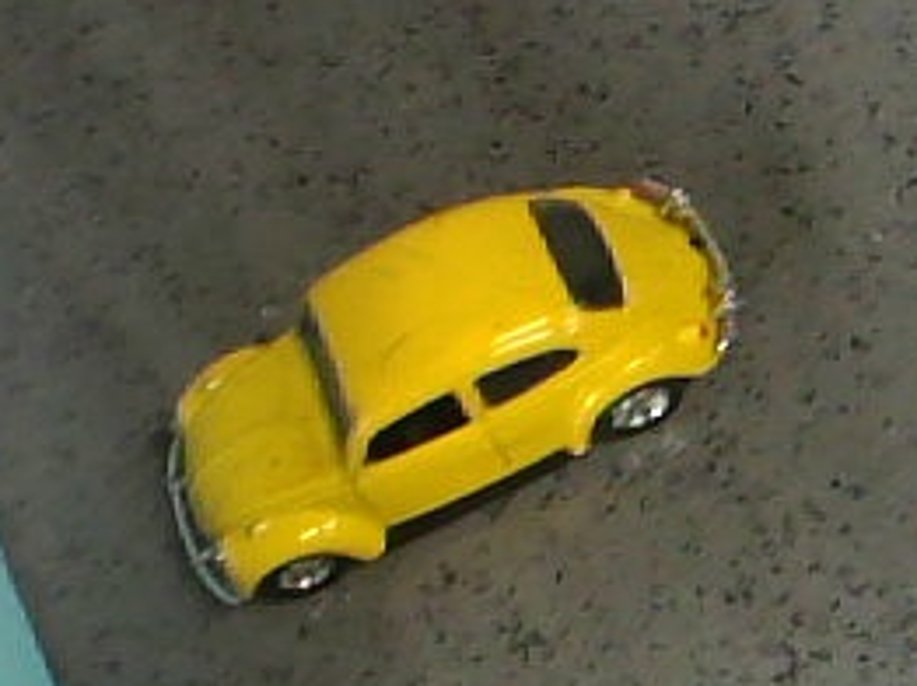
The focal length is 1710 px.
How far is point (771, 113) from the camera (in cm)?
33.2
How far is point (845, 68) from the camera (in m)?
0.330
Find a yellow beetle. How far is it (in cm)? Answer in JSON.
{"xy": [512, 334], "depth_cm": 29.2}
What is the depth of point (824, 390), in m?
0.308
